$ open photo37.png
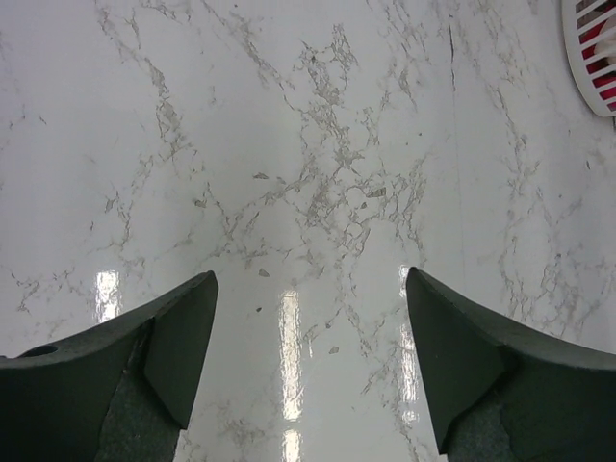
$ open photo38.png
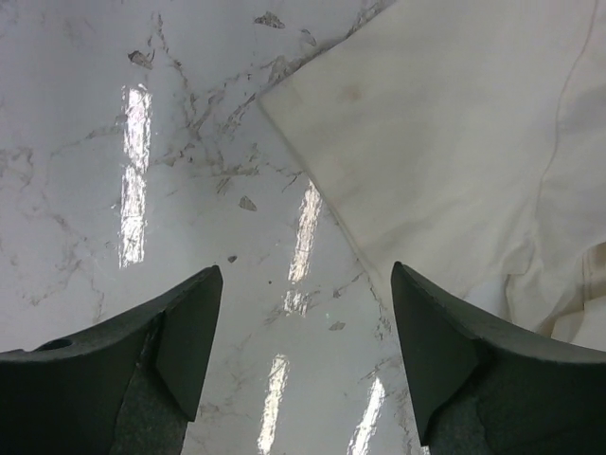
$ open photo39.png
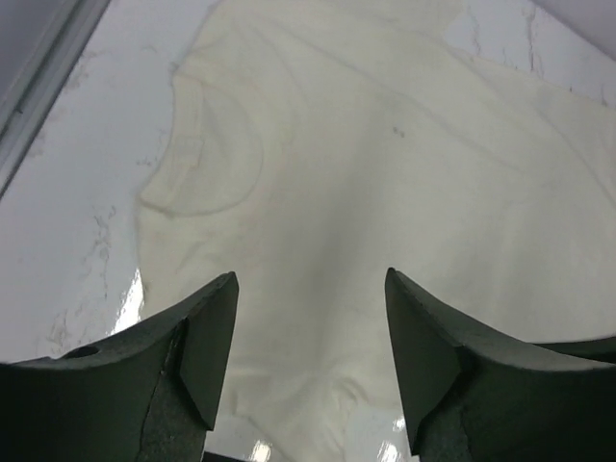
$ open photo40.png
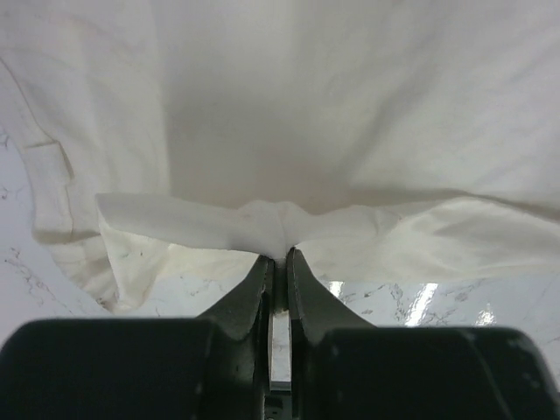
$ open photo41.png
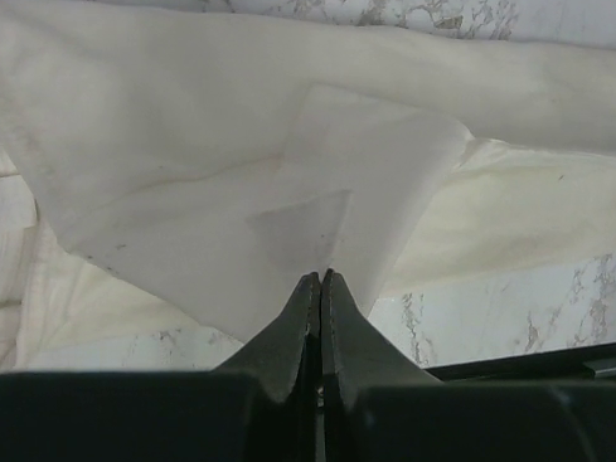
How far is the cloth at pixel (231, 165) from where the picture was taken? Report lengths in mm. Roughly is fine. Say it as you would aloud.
three hundred twenty-one millimetres
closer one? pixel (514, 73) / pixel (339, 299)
pixel (339, 299)
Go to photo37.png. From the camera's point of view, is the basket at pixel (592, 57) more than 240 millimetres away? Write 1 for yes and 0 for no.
1
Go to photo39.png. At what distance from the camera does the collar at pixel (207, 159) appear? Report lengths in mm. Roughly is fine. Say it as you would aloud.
three hundred ninety-nine millimetres
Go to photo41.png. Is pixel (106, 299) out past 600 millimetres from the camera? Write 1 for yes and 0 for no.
0
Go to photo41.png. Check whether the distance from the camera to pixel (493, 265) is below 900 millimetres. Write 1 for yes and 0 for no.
1
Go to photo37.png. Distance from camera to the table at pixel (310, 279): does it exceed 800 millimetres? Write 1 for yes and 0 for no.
0
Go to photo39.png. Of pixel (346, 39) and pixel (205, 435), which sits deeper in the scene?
pixel (346, 39)
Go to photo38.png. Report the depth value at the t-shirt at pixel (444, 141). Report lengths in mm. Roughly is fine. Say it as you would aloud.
two hundred twenty millimetres
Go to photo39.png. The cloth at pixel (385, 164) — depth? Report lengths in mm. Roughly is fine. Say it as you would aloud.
four hundred sixty-one millimetres
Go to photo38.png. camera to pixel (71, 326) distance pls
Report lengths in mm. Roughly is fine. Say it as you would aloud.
two hundred four millimetres
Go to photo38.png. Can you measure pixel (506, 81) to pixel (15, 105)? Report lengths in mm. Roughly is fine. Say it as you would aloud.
two hundred fifty-four millimetres
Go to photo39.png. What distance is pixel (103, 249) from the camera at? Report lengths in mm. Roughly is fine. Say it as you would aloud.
three hundred sixty-five millimetres
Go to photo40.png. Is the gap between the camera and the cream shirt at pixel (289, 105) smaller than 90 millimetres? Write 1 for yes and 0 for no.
0
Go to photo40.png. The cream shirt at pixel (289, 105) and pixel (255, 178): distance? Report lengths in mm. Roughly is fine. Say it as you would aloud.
sixty-one millimetres
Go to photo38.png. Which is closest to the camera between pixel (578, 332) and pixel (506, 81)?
pixel (506, 81)
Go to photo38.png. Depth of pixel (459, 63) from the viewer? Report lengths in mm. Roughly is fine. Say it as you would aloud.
two hundred six millimetres
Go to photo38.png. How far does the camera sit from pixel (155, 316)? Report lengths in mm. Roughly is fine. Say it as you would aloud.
ninety-three millimetres
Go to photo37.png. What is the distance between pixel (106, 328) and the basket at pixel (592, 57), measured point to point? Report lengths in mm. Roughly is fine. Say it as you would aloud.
six hundred thirty-seven millimetres
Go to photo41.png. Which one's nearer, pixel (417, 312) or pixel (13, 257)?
pixel (13, 257)
